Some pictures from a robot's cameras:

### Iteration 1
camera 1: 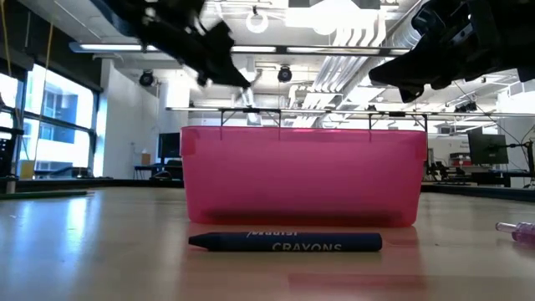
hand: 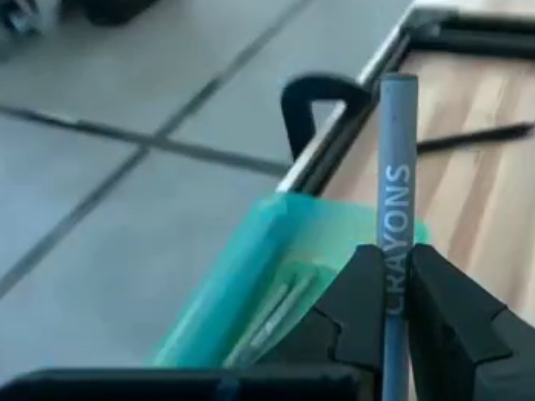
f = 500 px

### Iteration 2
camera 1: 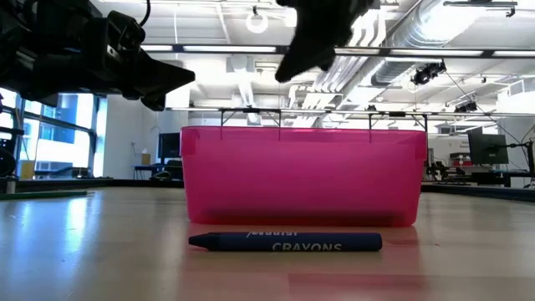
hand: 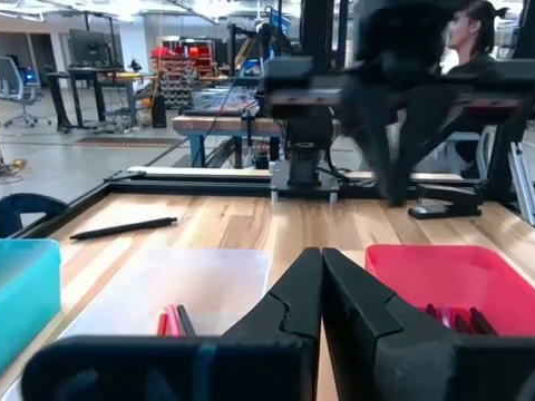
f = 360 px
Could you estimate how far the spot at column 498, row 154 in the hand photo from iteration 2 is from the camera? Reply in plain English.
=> I'd estimate 62.2 cm.
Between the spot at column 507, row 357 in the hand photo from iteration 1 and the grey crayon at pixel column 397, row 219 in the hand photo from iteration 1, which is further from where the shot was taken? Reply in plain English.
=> The grey crayon at pixel column 397, row 219 in the hand photo from iteration 1 is deeper.

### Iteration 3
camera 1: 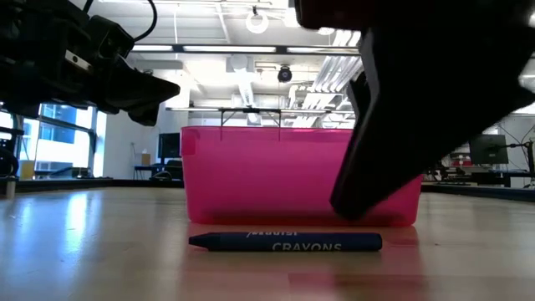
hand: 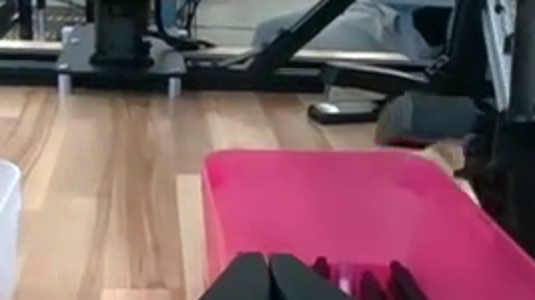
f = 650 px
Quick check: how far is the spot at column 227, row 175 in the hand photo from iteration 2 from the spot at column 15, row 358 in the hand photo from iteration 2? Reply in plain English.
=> Roughly 51.0 cm.
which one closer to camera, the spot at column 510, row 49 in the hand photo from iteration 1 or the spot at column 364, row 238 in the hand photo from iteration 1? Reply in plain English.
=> Looks like the spot at column 364, row 238 in the hand photo from iteration 1.
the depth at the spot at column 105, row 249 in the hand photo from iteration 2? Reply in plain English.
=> Roughly 49.6 cm from the viewpoint.
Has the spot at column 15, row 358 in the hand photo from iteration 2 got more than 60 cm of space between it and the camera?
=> No.
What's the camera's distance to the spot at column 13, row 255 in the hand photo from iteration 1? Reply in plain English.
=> Around 197.8 cm.
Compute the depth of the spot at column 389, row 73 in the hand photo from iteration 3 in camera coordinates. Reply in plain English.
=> Looks like 63.6 cm.
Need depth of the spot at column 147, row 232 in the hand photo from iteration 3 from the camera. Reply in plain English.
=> Depth: 39.4 cm.
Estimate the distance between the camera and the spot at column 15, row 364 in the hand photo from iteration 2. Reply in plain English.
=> The camera is 30.9 cm from the spot at column 15, row 364 in the hand photo from iteration 2.
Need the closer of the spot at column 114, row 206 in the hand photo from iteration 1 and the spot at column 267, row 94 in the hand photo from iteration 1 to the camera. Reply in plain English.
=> That would be the spot at column 114, row 206 in the hand photo from iteration 1.
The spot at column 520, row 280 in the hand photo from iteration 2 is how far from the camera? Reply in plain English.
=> Approximately 29.6 cm.
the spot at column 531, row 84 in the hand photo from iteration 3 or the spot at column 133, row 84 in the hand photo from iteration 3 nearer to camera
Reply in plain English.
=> It's the spot at column 531, row 84 in the hand photo from iteration 3.
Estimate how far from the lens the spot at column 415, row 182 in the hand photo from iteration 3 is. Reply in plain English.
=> Roughly 36.6 cm.
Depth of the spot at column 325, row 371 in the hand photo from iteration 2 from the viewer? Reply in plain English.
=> Estimated at 28.7 cm.
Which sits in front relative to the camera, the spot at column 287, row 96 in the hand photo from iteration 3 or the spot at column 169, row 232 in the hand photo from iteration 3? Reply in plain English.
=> It looks like the spot at column 169, row 232 in the hand photo from iteration 3 is nearer.
